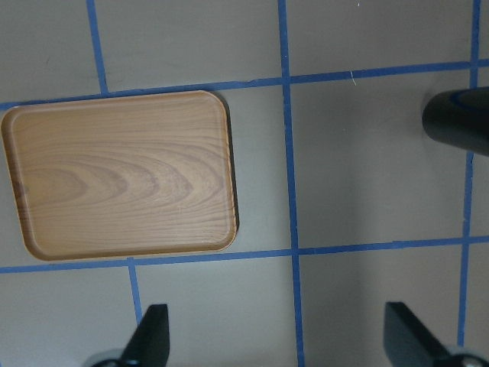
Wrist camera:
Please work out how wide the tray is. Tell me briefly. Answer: 31 cm or so.
